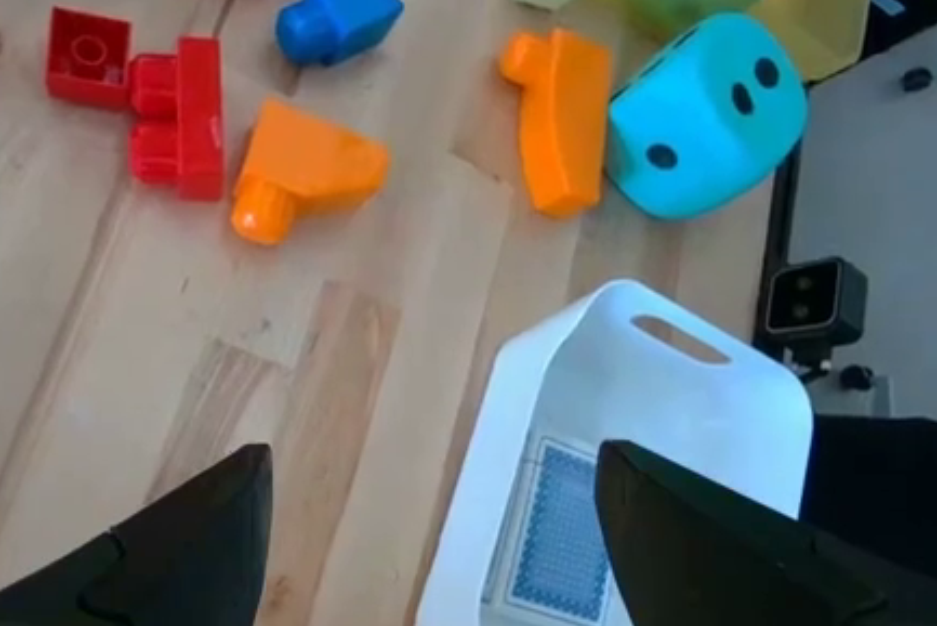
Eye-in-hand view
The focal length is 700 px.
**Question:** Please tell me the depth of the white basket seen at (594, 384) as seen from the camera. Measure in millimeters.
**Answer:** Maybe 372 millimeters.

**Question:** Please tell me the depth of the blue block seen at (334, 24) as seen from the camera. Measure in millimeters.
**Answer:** Maybe 330 millimeters.

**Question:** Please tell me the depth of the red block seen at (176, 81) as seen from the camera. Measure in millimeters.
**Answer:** Maybe 298 millimeters.

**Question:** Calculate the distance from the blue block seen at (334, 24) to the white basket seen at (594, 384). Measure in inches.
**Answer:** 8.8 inches

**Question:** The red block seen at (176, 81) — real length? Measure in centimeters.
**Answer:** close to 5.8 centimeters

